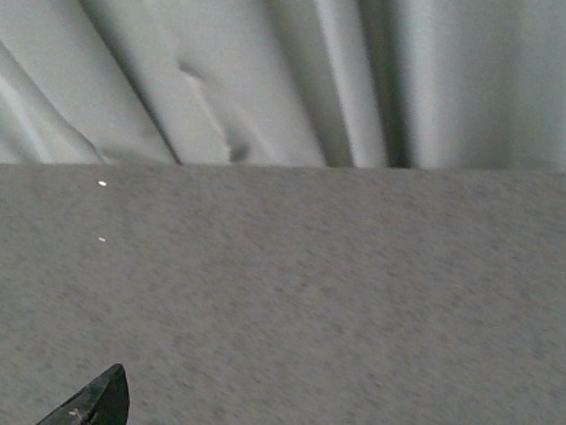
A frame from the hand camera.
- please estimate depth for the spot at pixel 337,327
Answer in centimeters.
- 36.7 centimetres
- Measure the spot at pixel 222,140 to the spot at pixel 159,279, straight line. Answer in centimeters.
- 15.0 centimetres
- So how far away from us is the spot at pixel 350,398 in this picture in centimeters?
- 32.6 centimetres
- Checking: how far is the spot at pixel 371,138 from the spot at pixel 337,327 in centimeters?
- 17.6 centimetres
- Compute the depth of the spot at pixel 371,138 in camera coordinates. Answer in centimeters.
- 46.6 centimetres
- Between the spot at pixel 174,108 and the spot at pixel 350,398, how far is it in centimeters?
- 31.5 centimetres
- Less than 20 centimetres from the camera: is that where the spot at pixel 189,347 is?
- nope
